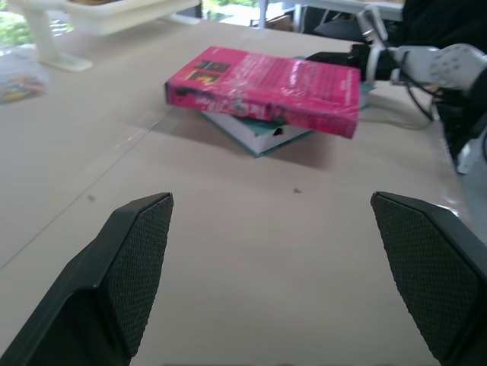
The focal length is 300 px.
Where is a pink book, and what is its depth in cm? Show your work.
Pixel: (266, 83)
Opposite edges: (179, 70), (359, 104)
Span in pixels = √((359 - 179)² + (104 - 70)²) = 183 px
Actual span ≈ 22.9 cm
Distance = focal length · actual span / span in pixels = 300 · 22.9 / 183 = 37.5 cm
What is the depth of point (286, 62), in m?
0.435
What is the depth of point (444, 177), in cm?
35.0
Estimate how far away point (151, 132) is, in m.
0.373
